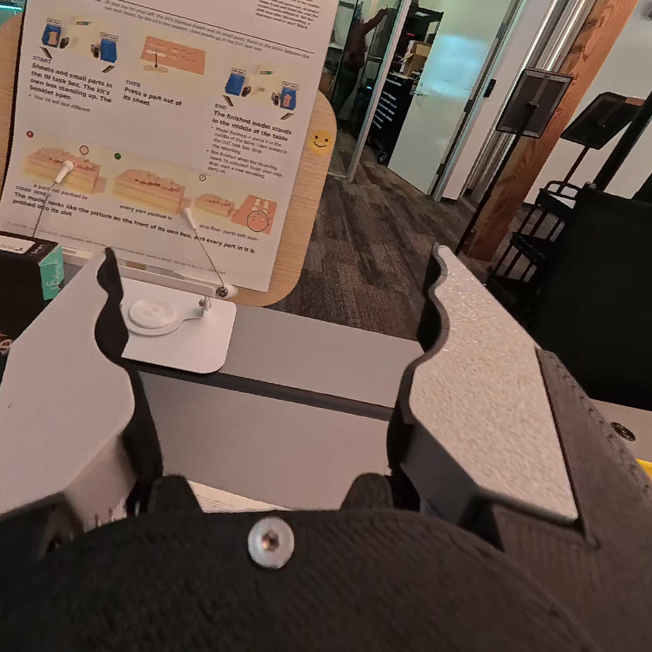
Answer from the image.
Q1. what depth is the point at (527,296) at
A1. Depth: 1923 mm.

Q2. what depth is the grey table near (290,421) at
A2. Depth: 476 mm.

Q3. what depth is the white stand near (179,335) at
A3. Depth: 511 mm.

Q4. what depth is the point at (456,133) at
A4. Depth: 3831 mm.

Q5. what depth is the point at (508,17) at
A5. Depth: 3262 mm.

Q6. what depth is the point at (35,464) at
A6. Depth: 61 mm.

